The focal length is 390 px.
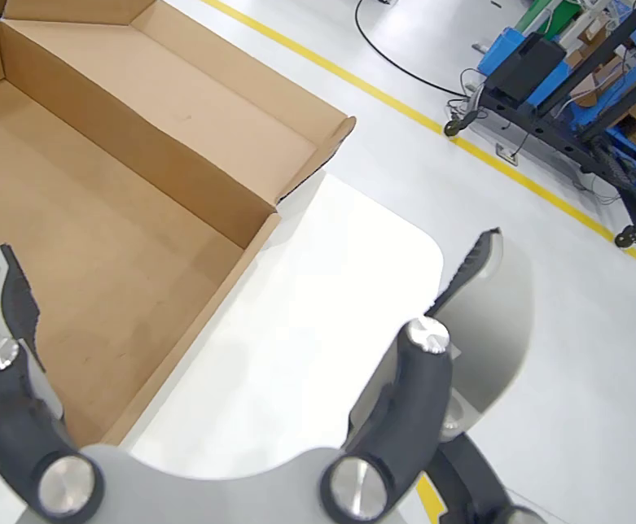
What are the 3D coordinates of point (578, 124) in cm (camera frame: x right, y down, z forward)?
(123.9, -65.6, 201.9)

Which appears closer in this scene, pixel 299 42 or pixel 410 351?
pixel 410 351

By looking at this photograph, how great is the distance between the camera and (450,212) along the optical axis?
156.7cm

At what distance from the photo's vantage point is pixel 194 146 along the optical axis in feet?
1.044

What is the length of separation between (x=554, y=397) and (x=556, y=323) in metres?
0.282

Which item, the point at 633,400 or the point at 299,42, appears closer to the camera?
the point at 633,400

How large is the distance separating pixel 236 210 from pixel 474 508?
29.0 centimetres

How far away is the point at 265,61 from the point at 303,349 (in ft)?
5.198

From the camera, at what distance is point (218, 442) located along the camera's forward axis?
0.929 feet

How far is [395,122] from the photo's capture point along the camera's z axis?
1747 millimetres

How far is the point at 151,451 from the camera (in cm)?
25.9

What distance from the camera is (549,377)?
4.452ft

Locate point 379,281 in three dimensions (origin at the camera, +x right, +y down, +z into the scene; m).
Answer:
(0.061, 0.020, 0.430)

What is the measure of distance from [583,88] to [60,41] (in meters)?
2.403

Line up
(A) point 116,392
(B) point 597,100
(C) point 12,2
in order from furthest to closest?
1. (B) point 597,100
2. (C) point 12,2
3. (A) point 116,392

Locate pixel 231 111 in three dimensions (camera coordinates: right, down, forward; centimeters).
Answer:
(-9.7, -17.1, 42.0)

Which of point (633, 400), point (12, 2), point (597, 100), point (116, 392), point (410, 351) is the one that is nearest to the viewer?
point (410, 351)

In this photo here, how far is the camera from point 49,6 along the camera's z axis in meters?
0.322

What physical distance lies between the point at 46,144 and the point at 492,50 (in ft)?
7.995

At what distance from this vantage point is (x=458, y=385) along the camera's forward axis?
0.321 ft

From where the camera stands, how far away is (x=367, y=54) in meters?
1.989

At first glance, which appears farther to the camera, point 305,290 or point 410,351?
point 305,290

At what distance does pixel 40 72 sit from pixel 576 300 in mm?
1801
